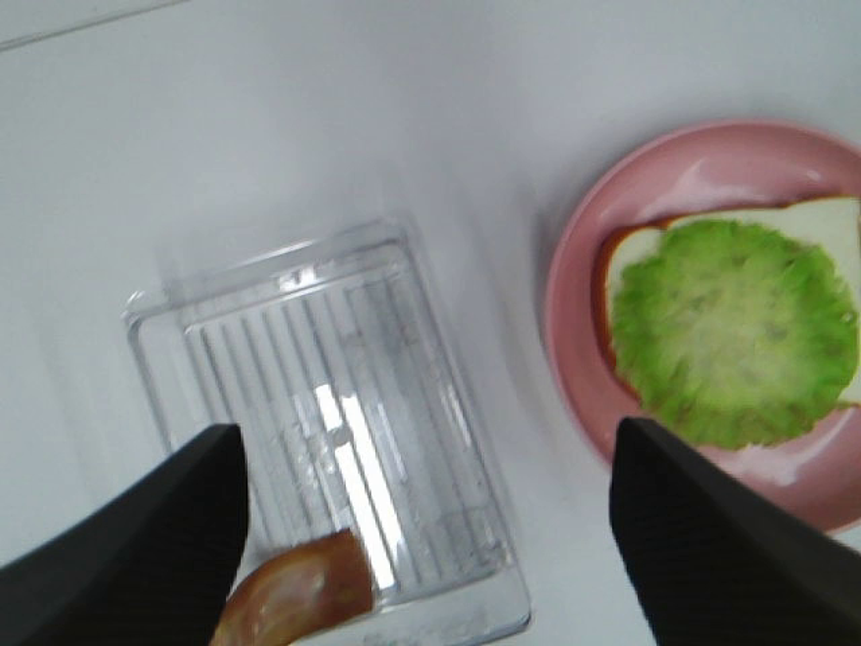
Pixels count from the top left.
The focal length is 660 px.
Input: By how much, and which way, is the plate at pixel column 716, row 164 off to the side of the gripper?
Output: Right by 15.3 centimeters
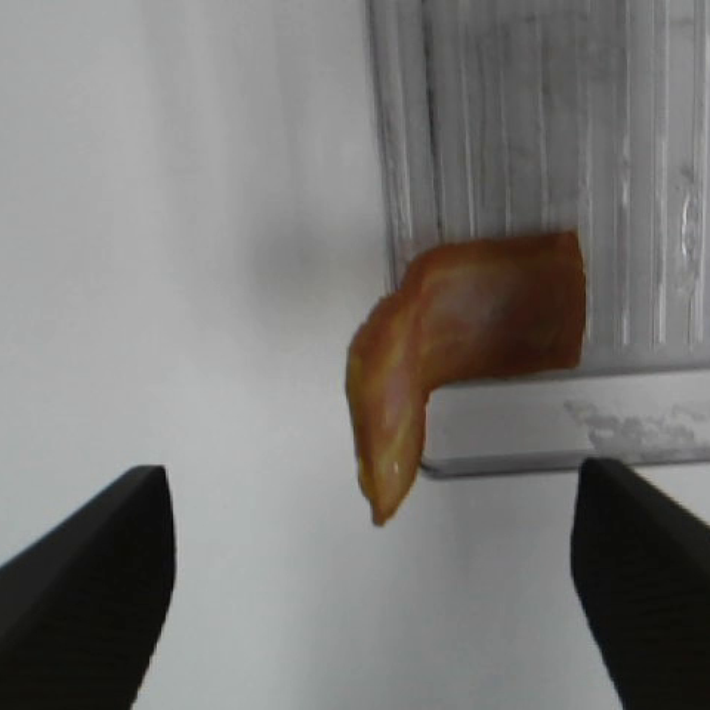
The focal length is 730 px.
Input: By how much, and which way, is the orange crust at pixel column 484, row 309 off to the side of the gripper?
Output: Right by 3.6 centimeters
